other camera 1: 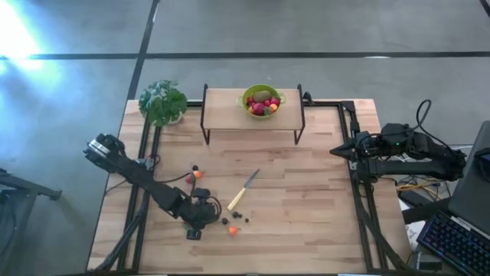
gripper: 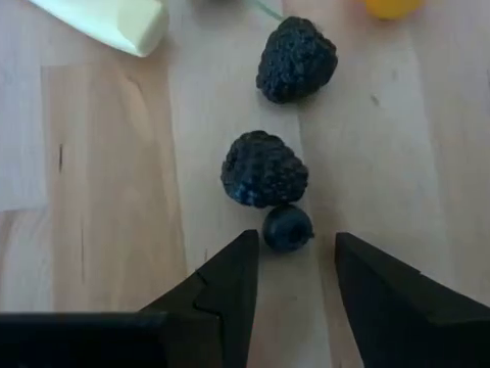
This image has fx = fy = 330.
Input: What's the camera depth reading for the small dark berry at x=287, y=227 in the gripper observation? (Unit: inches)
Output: 4.0
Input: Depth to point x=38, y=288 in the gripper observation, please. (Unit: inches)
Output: 4.3
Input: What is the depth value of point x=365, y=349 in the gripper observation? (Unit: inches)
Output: 3.1
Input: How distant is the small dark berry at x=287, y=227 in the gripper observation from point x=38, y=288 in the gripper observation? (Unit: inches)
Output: 3.2
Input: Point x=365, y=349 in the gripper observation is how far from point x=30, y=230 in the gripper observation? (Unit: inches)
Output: 4.2
